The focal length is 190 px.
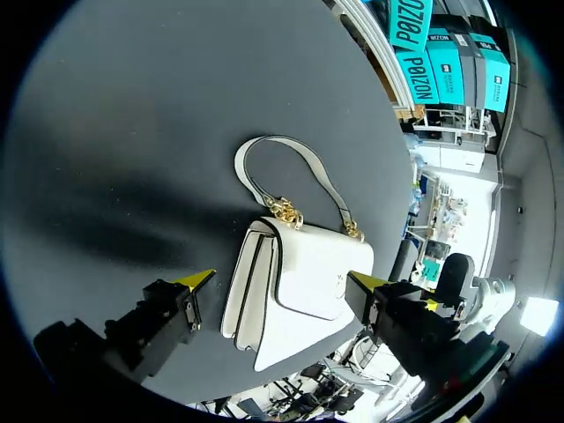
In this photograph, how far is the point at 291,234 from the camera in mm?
145

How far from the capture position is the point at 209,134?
5.03 inches

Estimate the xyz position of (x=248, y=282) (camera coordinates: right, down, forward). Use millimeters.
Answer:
(-27, 60, 145)

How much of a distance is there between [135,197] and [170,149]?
0.043 m

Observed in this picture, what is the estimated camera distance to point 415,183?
3348 mm

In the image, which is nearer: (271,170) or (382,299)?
(382,299)

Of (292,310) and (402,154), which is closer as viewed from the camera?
(292,310)

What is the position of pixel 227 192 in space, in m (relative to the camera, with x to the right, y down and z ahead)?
(-0.044, -0.014, 0.148)

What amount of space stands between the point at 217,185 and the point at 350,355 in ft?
16.408

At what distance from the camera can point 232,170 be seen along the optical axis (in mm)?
147

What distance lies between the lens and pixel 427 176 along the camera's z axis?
11.601 feet

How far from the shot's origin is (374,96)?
1.003 ft

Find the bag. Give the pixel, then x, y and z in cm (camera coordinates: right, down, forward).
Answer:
[300, 285], at (1.5, 6.3, 14.5)

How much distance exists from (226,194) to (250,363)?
0.802 feet

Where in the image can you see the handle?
(315, 164)

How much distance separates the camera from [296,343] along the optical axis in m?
0.155

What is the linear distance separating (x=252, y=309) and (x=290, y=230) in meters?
0.073

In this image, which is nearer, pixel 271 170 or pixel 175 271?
pixel 175 271

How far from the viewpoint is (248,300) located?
0.464 ft
